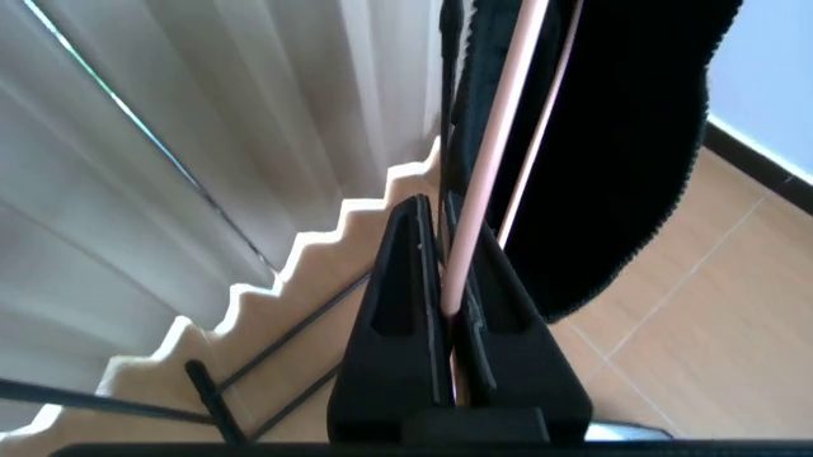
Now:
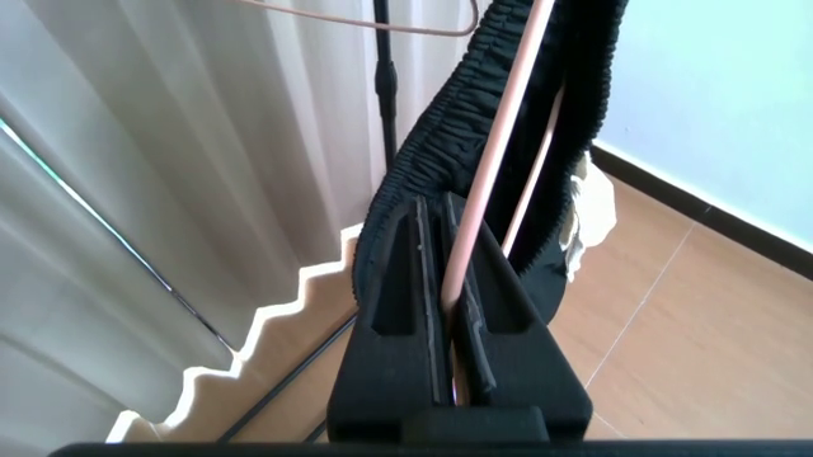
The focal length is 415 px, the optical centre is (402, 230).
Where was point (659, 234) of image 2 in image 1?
[726, 201]
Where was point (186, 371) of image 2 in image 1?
[232, 286]
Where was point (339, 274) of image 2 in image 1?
[380, 212]
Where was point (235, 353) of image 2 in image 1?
[277, 274]
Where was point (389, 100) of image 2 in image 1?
[452, 41]
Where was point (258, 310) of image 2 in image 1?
[298, 235]
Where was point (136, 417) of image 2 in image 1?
[189, 323]
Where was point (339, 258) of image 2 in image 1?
[382, 196]
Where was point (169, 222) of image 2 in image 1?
[220, 146]
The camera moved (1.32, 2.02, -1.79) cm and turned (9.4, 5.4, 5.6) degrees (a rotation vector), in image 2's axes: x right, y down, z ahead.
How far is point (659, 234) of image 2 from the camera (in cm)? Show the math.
Same point in image 1: (726, 201)
Lens distortion: small
Corrected for the turn = (726, 201) rotated by (-9.4, -5.4, -5.6) degrees = (665, 241)
Disparity in y = 241 − 234 = 7 px, too small to triangulate
Estimated depth ≈ 139.7 cm
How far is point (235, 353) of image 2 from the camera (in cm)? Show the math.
Same point in image 1: (277, 274)
Lens distortion: small
Corrected for the turn = (277, 274) rotated by (-9.4, -5.4, -5.6) degrees = (236, 362)
Disparity in y = 362 − 353 = 9 px, too small to triangulate
Estimated depth ≈ 114.8 cm
